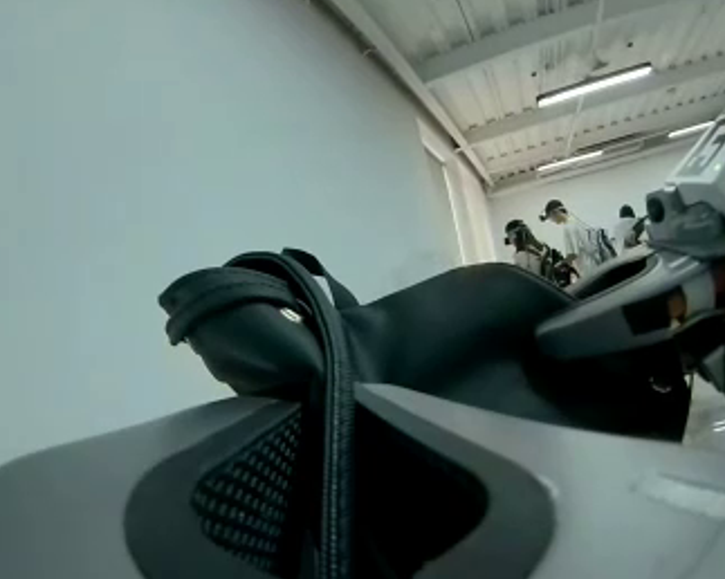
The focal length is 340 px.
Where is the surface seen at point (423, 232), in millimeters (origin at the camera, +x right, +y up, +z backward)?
(437, 403, -2387)

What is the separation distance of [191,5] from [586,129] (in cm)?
559.7

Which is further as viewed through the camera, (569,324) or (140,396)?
(140,396)

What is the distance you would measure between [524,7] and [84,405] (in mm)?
3134

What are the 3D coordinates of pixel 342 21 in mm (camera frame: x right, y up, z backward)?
(-112, 1749, -1787)

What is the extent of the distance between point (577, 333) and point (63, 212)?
29.85 inches

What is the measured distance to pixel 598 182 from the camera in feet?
16.390

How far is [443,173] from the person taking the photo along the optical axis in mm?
3992

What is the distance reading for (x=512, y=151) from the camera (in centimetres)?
481.9

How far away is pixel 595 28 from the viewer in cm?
183.0

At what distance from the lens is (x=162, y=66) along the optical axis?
0.679 meters

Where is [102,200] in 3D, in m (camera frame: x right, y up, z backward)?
(-0.523, 0.160, -0.554)

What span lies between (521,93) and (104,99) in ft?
13.103

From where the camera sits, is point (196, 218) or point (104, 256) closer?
point (104, 256)

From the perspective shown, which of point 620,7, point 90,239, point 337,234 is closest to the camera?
point 90,239

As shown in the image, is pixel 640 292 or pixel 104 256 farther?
pixel 104 256

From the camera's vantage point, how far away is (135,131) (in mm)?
620

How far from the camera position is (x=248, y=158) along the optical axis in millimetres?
950

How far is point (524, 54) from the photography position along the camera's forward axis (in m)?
2.488

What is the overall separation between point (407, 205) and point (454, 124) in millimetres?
2093

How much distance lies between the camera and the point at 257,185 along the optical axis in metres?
0.974

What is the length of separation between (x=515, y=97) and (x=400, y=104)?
5.872 feet

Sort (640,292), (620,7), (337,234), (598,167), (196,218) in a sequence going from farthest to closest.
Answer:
(598,167), (620,7), (337,234), (196,218), (640,292)
